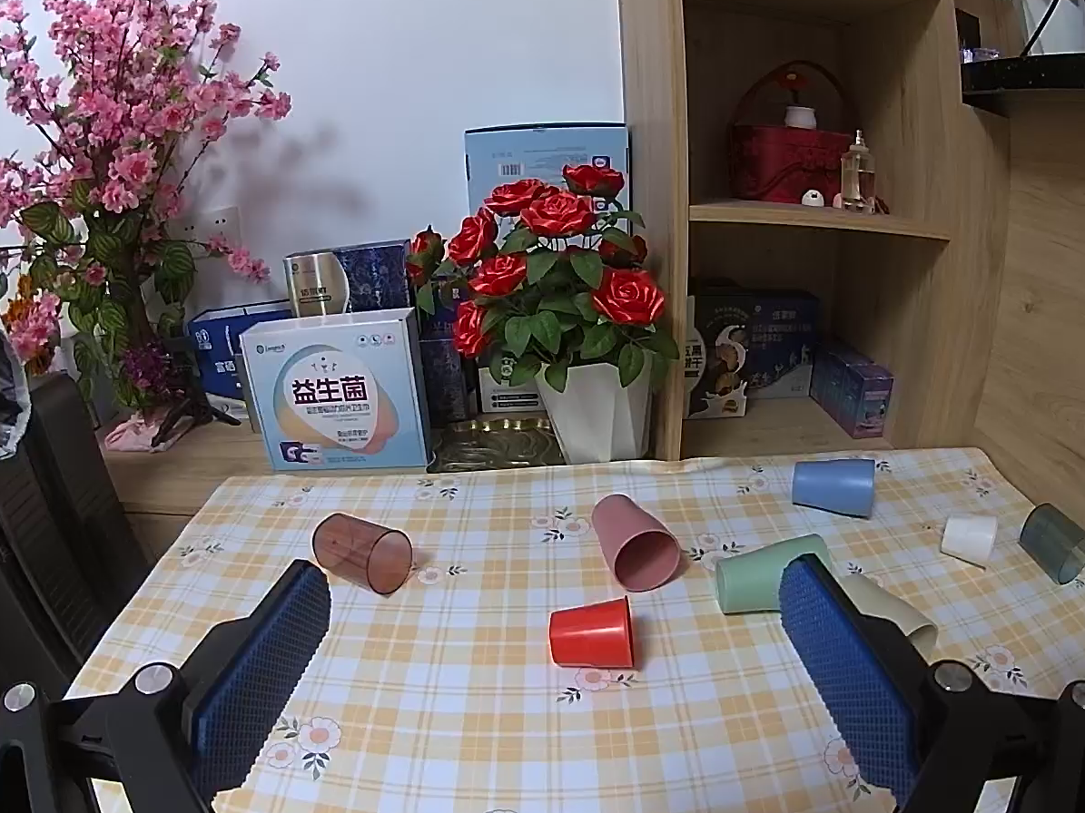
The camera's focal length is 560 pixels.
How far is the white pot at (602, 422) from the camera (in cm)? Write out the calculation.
Real span: about 13.7 cm
Opposite edges: (549, 416), (649, 410)
Apparent span = sqrt((649 - 549)^2 + (416 - 410)^2) = 100 px
Distance from the camera = focal length * real span / apparent span = 560 * 13.7 / 100 = 76.7 cm
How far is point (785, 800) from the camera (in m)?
0.30
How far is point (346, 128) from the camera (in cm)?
90.5
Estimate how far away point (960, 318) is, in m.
0.67
